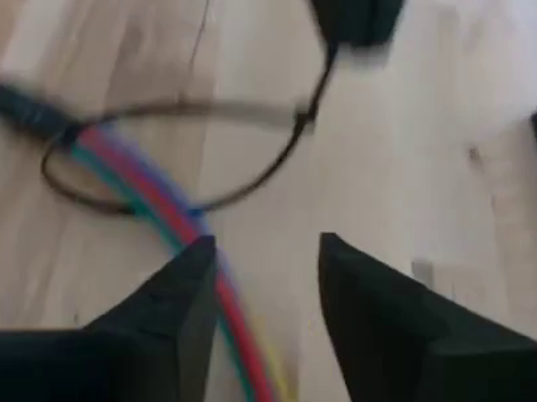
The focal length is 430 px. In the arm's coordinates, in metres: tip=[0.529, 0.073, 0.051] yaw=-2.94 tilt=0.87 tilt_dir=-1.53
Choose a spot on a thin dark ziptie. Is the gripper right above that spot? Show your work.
Thin dark ziptie: pixel (184, 151)
Where the gripper would land: (231, 292)
Gap right in the image ~ -0.019 m
Gap up in the image ~ 0.055 m
Image right, in the arm's axes = (cos(yaw), sin(yaw)) = (cos(-2.94), sin(-2.94)) = (-0.980, -0.200)
Image up, in the arm's axes = (-sin(yaw), cos(yaw)) = (0.200, -0.980)
Move = gap right * image right + gap up * image up = -0.019 * (-0.980, -0.200) + 0.055 * (0.200, -0.980) = (0.030, -0.050) m
Goal = tip + move = (0.529, 0.073) + (0.030, -0.050) = (0.559, 0.023) m
Distance to move = sqrt(0.030**2 + (-0.050)**2) = 0.058 m
Lined up (within 0.02 m)? 0.058 >= 0.02, so no
